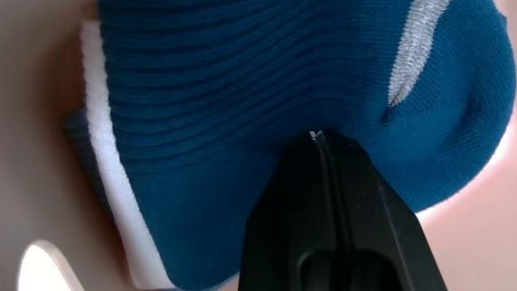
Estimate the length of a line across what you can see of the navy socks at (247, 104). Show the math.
Physical span: about 11.0 cm
Edge pixels: (97, 163), (495, 8)
Span in pixels = sqrt((495 - 97)^2 + (163 - 8)^2) = 427 px
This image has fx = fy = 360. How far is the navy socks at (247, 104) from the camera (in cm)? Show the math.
Distance from the camera = focal length * physical span / span in pixels = 360 * 11.0 / 427 = 9.3 cm
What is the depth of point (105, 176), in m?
0.09
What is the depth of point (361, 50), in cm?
8.8
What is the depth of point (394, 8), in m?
0.09
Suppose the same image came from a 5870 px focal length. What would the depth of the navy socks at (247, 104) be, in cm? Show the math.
Distance from the camera = focal length * physical span / span in pixels = 5870 * 11.0 / 427 = 151.2 cm
